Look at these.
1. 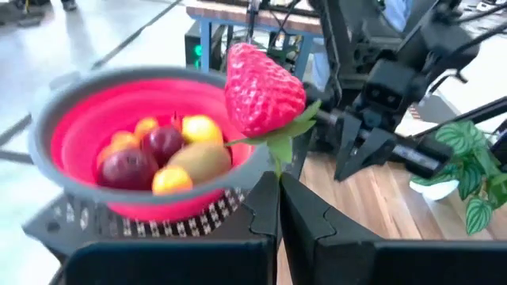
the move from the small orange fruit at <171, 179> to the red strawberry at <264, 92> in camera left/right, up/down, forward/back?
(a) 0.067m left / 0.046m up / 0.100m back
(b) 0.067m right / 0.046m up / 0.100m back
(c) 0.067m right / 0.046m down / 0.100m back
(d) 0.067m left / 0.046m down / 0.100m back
b
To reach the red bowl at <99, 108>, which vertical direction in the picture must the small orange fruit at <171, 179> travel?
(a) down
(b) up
b
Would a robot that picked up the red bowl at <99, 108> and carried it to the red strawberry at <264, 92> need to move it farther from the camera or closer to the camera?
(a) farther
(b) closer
b
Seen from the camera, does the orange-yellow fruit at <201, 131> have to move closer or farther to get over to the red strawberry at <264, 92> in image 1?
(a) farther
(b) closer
b
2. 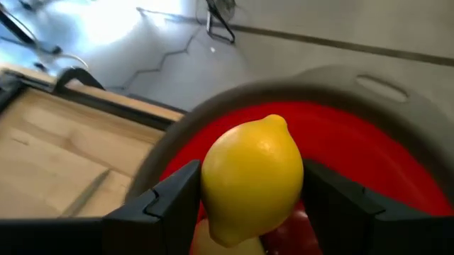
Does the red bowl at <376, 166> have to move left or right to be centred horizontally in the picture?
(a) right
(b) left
b
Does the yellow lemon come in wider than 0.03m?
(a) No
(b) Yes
b
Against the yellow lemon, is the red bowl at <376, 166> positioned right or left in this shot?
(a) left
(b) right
b
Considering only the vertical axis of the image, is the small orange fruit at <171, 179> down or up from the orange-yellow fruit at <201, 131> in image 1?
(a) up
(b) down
b
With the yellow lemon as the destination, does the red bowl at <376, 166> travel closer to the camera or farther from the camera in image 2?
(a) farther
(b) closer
b
